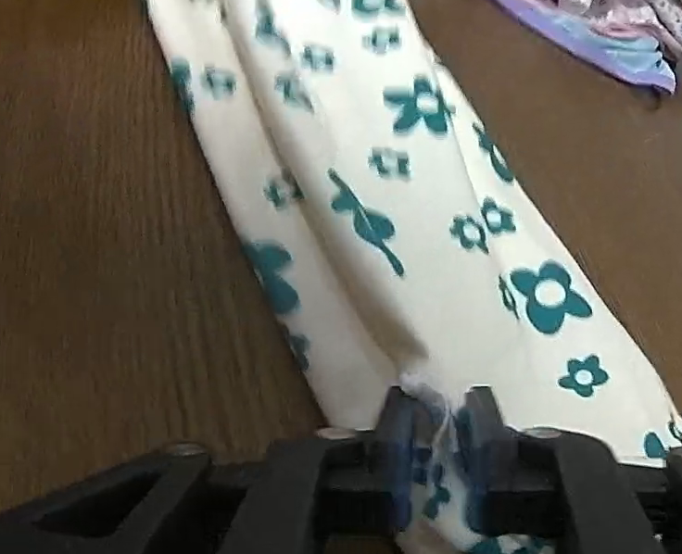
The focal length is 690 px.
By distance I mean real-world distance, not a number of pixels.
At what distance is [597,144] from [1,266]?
29.4cm

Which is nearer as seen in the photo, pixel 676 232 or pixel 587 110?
pixel 676 232

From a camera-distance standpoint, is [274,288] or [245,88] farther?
[245,88]

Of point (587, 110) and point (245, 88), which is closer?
point (245, 88)

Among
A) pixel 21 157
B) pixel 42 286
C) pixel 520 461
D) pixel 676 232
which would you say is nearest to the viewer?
pixel 520 461

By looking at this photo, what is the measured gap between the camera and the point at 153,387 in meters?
0.17

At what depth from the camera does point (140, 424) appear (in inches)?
6.59

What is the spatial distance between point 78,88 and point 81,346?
10.1cm

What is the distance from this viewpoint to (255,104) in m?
0.23

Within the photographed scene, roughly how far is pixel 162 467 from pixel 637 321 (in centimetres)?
23.3

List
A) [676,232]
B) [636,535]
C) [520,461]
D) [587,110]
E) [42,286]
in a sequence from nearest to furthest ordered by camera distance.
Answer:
[636,535]
[520,461]
[42,286]
[676,232]
[587,110]

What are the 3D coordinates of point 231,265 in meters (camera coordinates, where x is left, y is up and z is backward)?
(0.033, 0.003, -0.208)

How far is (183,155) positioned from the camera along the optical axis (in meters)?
0.23

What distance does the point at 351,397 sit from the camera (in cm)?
17.3

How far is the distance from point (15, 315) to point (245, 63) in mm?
117

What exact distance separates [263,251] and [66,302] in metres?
0.06

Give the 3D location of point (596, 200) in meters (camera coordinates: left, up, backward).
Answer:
(-0.120, 0.036, -0.311)

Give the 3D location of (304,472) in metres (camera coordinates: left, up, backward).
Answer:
(0.005, -0.025, -0.087)

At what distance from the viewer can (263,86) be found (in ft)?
0.72

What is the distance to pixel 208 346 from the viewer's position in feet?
0.62

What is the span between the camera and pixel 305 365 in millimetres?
187

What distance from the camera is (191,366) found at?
0.599ft

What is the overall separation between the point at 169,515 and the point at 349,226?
5.05 inches
